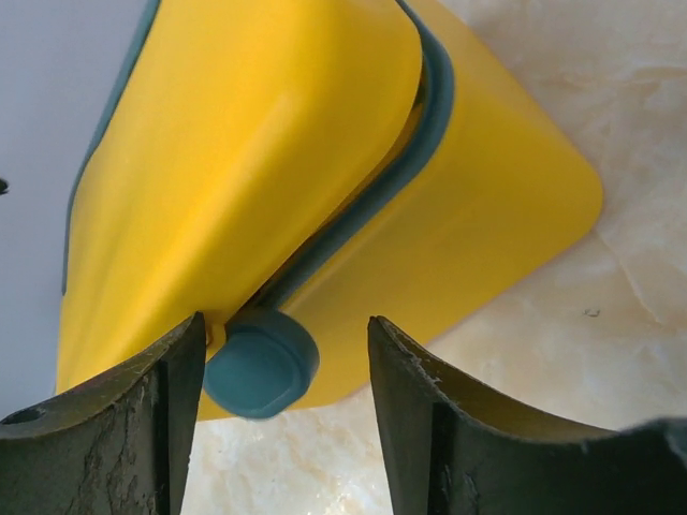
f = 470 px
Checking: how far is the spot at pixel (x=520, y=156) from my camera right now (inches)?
5.9 inches or so.
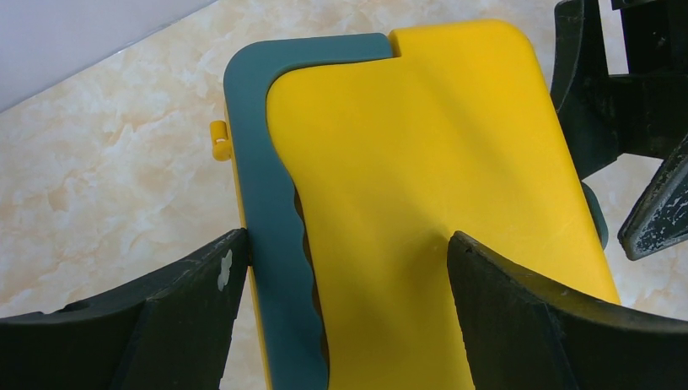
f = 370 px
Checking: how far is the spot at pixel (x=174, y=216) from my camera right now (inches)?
11.5 inches or so.
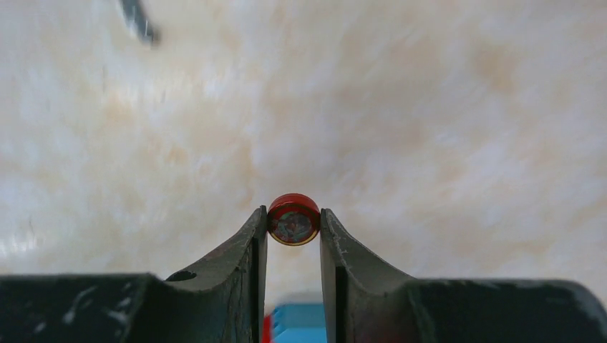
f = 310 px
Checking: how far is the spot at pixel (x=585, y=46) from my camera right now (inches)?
9.1 inches or so.
